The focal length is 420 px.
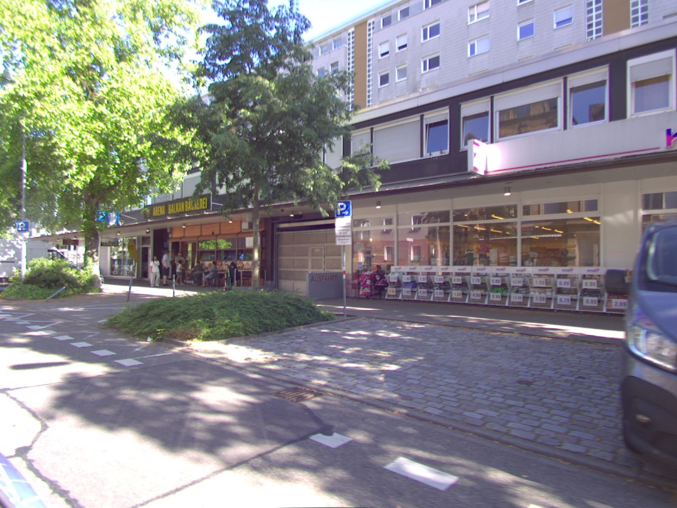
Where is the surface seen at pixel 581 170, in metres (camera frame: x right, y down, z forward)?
(5.65, -1.89, 9.89)

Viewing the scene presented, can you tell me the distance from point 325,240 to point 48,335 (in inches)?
449

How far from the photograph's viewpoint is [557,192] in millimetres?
12101

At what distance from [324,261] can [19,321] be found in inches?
430

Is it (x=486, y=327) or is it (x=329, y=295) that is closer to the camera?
(x=486, y=327)

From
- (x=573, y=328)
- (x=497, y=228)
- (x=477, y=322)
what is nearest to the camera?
(x=573, y=328)

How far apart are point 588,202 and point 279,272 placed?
1319 cm

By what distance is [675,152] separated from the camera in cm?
874

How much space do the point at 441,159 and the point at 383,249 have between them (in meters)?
5.58

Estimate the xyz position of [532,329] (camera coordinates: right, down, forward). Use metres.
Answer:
(3.93, 1.49, 8.65)

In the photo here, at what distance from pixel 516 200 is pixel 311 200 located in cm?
619

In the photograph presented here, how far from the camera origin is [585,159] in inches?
388

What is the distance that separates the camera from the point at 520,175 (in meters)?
10.8

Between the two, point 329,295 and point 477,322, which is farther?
point 329,295

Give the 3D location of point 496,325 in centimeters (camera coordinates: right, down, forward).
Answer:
(343, 150, 922)

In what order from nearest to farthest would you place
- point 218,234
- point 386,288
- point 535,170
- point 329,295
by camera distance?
point 535,170, point 386,288, point 329,295, point 218,234

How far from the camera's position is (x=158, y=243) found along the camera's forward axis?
1120 inches

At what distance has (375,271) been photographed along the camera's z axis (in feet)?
52.5

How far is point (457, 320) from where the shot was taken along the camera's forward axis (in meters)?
10.1

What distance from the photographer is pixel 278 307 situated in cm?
920

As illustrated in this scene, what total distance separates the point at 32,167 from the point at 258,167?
610 inches

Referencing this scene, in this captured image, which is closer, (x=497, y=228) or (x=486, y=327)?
(x=486, y=327)

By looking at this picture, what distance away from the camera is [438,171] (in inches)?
575
